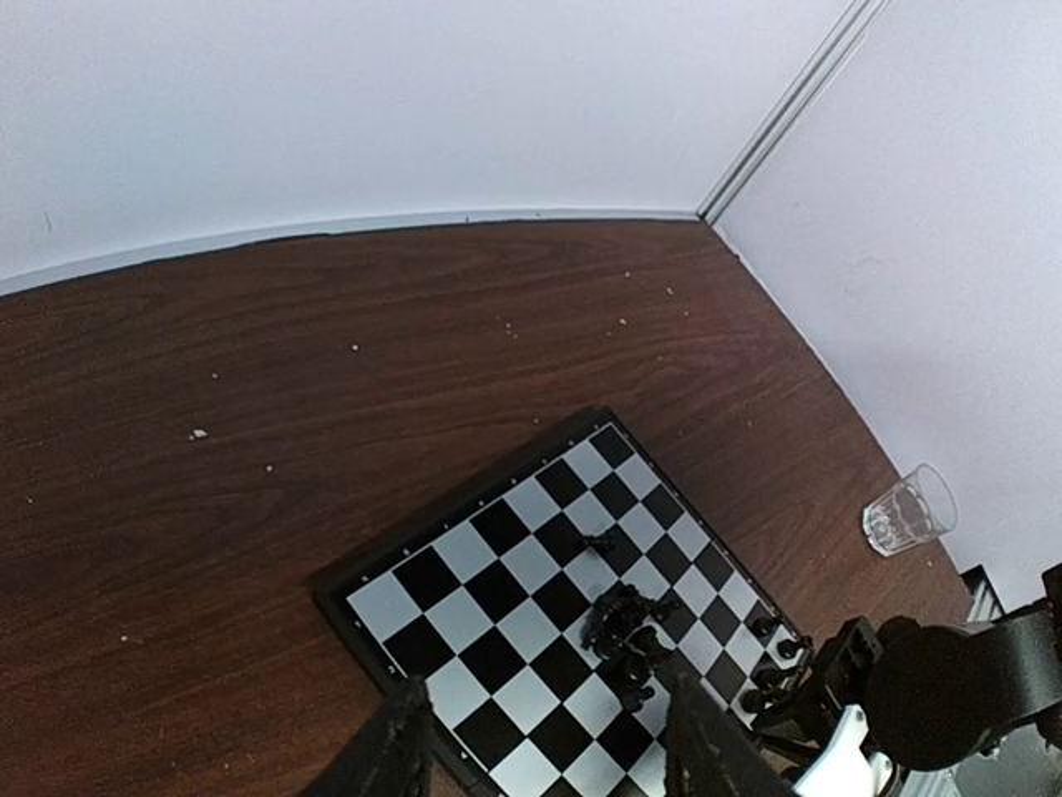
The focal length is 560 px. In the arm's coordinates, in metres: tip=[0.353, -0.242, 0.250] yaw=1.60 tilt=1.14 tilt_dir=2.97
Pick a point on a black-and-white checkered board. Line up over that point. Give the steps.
Black-and-white checkered board: pixel (477, 605)
Spot straight below the gripper: (381, 755)
Offset right in the picture ~ 0.046 m
Offset up in the picture ~ 0.097 m
Picture right, in the arm's axes = (cos(yaw), sin(yaw)) = (cos(1.60), sin(1.60)) = (-0.029, 1.000)
Picture up, in the arm's axes = (-sin(yaw), cos(yaw)) = (-1.000, -0.029)
Move = offset right * picture right + offset up * picture up = 0.046 * (-0.029, 1.000) + 0.097 * (-1.000, -0.029) = (-0.098, 0.043) m
New position = tip + move = (0.353, -0.242) + (-0.098, 0.043) = (0.255, -0.199) m
Length of the move = sqrt((-0.098)**2 + 0.043**2) = 0.107 m
Already lined up (within 0.02 m)? 0.107 >= 0.02, so no
